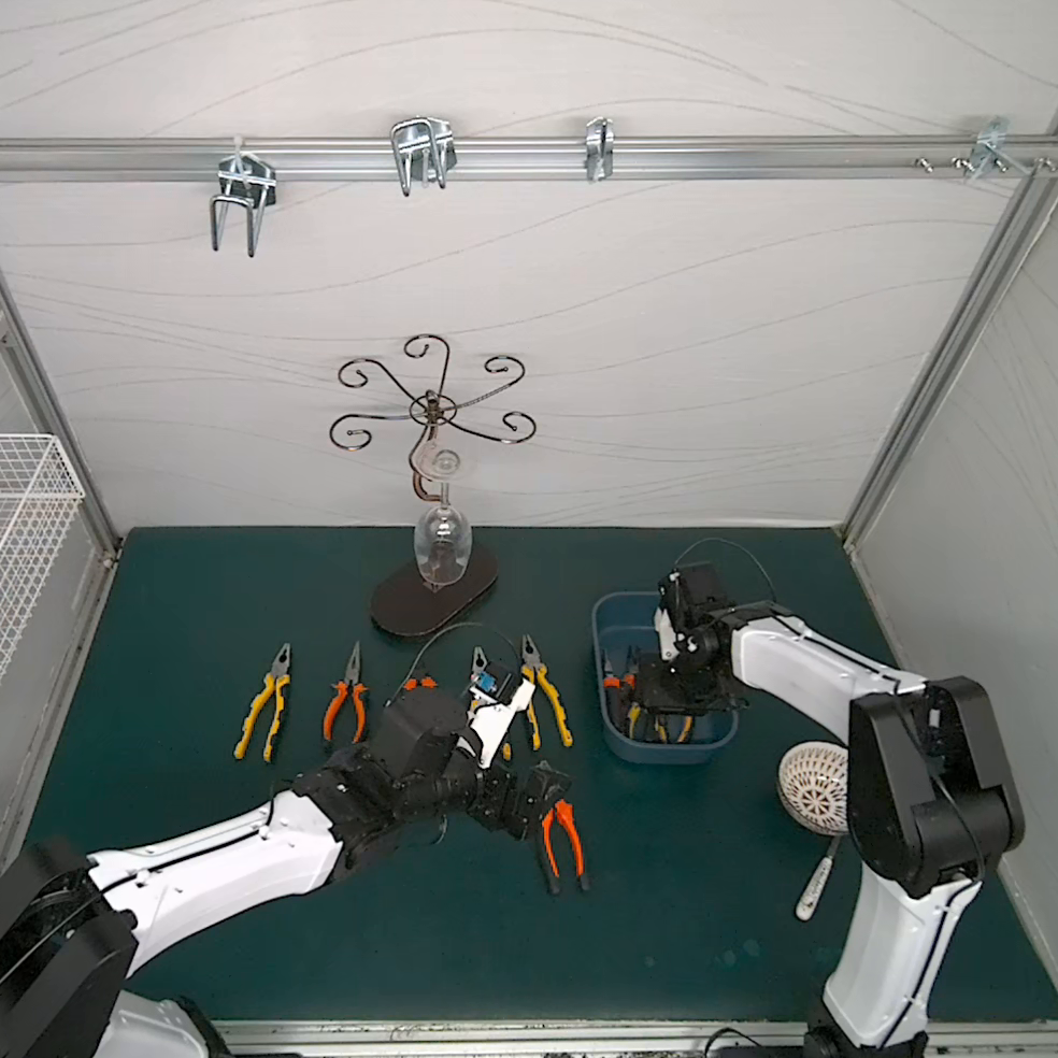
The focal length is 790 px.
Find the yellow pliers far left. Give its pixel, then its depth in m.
(276, 683), 1.043 m
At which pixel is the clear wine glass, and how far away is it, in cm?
(441, 544), 97.7 cm
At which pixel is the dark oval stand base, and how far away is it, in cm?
(406, 608), 112.0 cm
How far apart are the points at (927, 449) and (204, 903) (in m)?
1.115
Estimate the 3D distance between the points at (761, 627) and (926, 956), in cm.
28.2
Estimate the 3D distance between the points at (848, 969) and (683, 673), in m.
0.310
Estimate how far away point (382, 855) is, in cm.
63.5
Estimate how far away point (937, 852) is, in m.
0.523
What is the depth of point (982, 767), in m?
0.536
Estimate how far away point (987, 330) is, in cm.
98.2
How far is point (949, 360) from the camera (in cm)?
101.8
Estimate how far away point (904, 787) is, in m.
0.527
